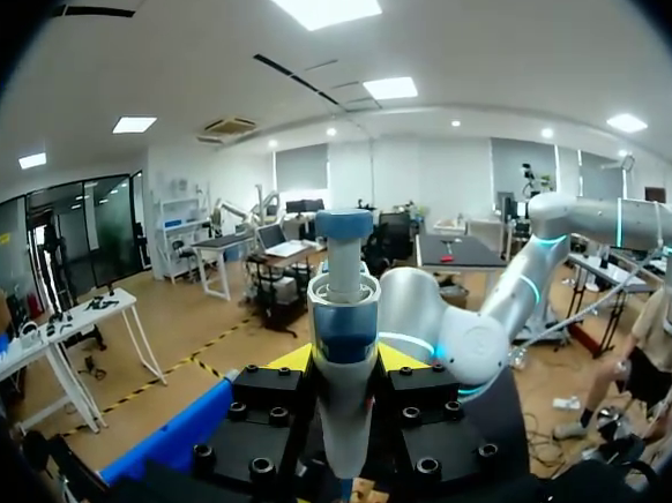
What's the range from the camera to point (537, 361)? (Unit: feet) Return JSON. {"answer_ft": 4.4}
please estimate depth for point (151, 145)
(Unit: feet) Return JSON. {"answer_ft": 11.1}
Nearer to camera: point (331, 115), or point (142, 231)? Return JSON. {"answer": "point (331, 115)"}
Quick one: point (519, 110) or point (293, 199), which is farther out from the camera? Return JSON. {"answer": "point (293, 199)"}
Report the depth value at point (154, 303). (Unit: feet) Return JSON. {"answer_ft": 9.3}
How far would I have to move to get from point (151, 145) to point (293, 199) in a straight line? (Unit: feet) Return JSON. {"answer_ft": 12.3}
